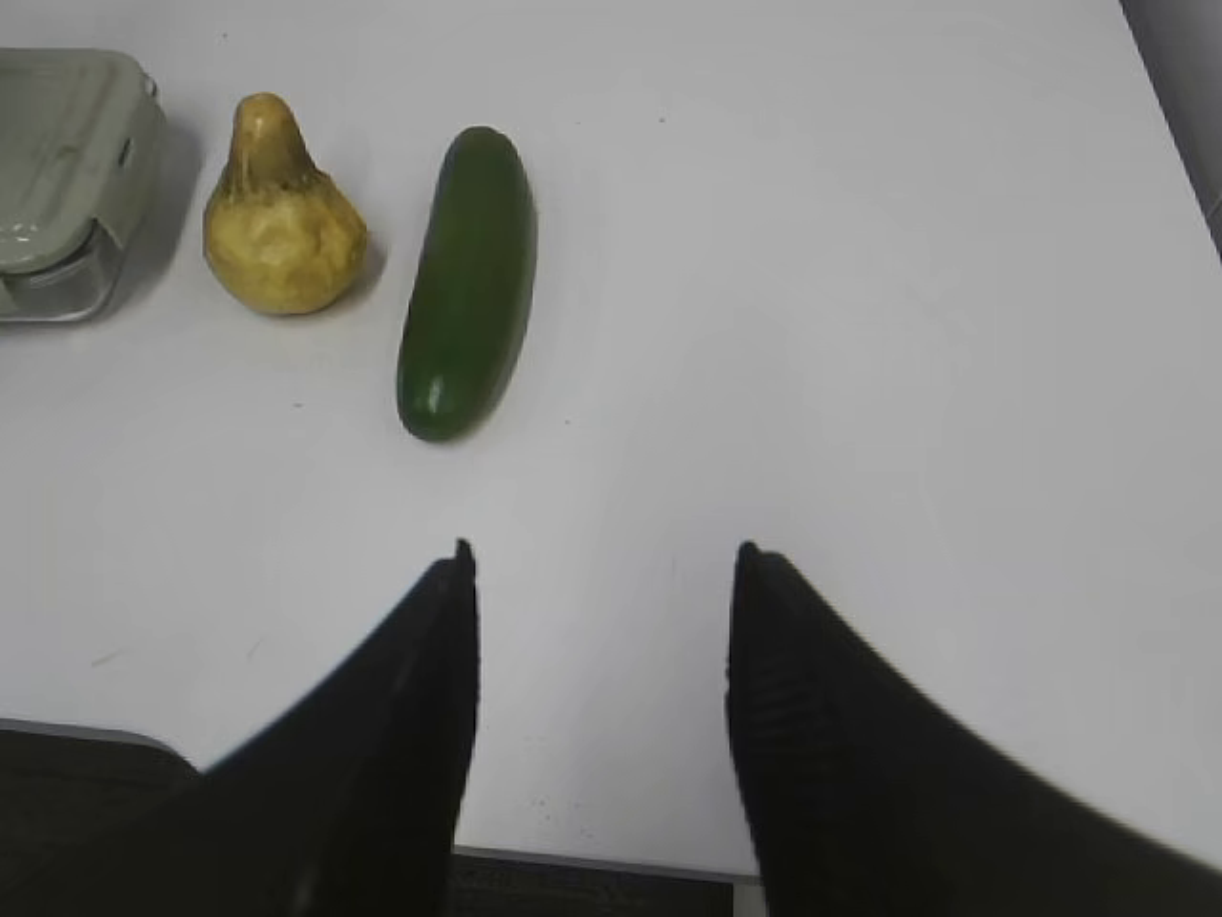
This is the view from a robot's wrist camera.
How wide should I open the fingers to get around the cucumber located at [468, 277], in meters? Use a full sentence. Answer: The physical width of the cucumber located at [468, 277] comes out to 0.052 m.
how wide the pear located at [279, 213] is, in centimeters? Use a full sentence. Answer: The physical width of the pear located at [279, 213] comes out to 6.1 cm.
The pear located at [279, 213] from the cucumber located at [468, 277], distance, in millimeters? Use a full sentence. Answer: The distance separating the pear located at [279, 213] and the cucumber located at [468, 277] is roughly 82 mm.
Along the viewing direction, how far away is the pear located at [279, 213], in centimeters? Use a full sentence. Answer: The pear located at [279, 213] lies at roughly 39.1 cm from the camera.
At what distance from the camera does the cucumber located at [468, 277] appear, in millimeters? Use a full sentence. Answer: From the viewpoint of this photo, the cucumber located at [468, 277] is 397 mm away.
